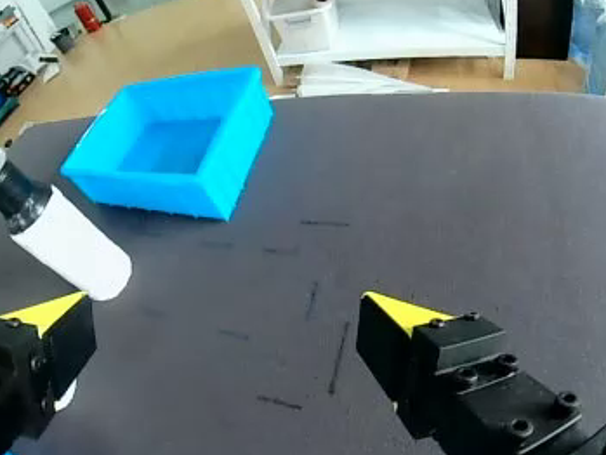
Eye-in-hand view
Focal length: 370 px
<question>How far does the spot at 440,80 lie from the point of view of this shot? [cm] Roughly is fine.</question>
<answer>139 cm</answer>
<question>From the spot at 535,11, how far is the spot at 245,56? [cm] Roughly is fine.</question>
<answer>166 cm</answer>
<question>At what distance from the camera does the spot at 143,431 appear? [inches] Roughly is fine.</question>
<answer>10 in</answer>
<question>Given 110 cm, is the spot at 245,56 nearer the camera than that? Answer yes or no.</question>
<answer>No</answer>
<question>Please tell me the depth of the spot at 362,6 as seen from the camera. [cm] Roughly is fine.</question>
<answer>161 cm</answer>
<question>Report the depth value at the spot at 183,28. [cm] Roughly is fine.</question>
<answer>263 cm</answer>
